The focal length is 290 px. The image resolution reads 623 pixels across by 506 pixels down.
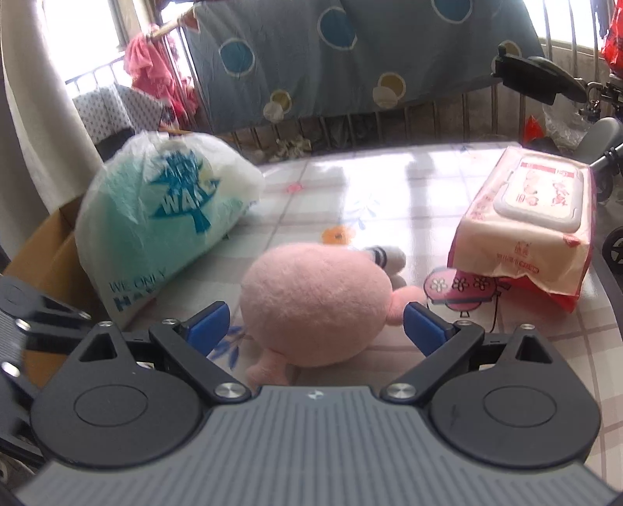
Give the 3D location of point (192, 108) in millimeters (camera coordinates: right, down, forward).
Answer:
(-800, -900, 1692)

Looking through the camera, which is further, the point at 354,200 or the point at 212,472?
the point at 354,200

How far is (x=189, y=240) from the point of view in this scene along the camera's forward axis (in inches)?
10.46

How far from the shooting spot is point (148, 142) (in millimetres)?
266

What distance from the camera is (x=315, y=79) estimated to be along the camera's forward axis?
126.4 cm

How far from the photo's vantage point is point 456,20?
0.846 meters

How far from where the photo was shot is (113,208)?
8.92 inches

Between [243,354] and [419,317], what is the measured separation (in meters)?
0.178

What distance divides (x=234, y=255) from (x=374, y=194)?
0.189m

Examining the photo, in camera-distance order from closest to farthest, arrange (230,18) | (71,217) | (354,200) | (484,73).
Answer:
(354,200)
(71,217)
(484,73)
(230,18)

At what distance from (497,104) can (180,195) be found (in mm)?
1453

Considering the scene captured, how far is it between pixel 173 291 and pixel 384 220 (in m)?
0.258

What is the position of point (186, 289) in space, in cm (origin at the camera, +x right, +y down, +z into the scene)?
(-14.2, 5.5, 30.7)

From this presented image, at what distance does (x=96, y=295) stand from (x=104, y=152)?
1.012m

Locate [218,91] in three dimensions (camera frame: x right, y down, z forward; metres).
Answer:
(-0.532, -0.868, 1.450)

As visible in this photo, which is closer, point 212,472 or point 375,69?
point 212,472

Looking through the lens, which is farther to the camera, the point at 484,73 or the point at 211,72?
the point at 211,72

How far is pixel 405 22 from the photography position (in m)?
0.941

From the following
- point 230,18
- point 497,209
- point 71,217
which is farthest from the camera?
point 230,18

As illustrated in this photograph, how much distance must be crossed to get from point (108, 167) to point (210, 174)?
118mm

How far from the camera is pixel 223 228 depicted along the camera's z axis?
0.297 m

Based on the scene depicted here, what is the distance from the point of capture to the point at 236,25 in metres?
1.165

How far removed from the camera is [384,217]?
1.040ft
